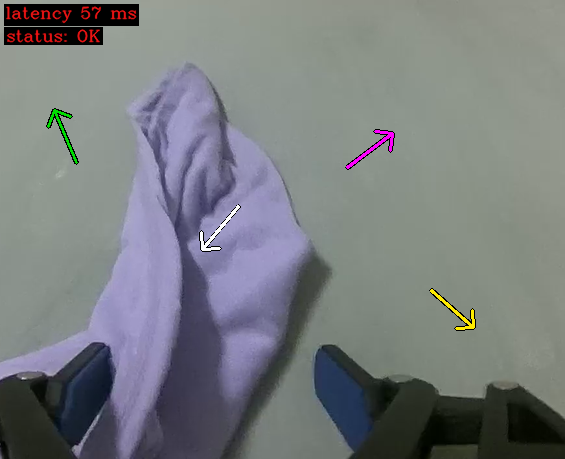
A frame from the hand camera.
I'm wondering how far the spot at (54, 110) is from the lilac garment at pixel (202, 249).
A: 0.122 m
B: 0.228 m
B: 0.228 m
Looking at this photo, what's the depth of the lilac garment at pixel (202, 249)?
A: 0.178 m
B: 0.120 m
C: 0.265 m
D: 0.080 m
A: 0.178 m
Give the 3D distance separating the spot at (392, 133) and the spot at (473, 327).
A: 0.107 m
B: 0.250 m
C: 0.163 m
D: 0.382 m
A: 0.107 m
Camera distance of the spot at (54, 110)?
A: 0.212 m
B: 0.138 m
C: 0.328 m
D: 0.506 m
C: 0.328 m
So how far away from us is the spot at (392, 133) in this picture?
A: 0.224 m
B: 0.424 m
A: 0.224 m
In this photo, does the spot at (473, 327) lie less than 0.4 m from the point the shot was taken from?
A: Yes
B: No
A: Yes
